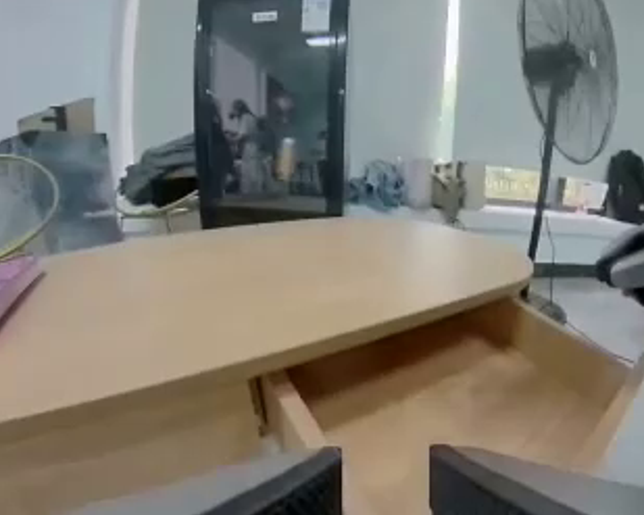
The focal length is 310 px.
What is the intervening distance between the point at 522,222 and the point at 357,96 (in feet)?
3.788

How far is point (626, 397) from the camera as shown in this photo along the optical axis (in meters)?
0.185

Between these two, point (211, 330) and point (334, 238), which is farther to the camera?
point (334, 238)

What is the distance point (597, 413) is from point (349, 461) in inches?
11.57

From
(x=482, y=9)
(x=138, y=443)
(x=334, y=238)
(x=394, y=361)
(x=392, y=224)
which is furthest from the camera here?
(x=482, y=9)

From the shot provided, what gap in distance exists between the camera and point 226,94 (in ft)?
2.525

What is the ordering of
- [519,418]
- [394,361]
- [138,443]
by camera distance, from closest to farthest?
[138,443] → [519,418] → [394,361]

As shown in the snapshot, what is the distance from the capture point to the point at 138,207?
122.5 centimetres

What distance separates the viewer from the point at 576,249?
5.153ft

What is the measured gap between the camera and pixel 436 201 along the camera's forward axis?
60.40 inches

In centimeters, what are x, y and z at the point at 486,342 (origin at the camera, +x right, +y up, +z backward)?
(23.3, -12.1, -39.6)

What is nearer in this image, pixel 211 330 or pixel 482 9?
pixel 211 330

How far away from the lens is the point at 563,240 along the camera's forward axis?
156.2 centimetres

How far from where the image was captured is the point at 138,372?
0.206 m

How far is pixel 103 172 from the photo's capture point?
147.3 cm

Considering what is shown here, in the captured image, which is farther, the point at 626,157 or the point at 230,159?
the point at 626,157

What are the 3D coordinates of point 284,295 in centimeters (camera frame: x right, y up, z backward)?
(-3.9, -3.8, -32.6)

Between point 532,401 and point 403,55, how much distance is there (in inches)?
72.72

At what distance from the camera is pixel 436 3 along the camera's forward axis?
58.14 inches

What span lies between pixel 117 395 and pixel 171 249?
0.383 meters

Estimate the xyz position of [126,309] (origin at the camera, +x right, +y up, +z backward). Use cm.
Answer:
(-20.3, -4.9, -30.7)

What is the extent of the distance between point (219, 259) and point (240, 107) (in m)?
0.498

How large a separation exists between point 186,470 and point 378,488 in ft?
0.549
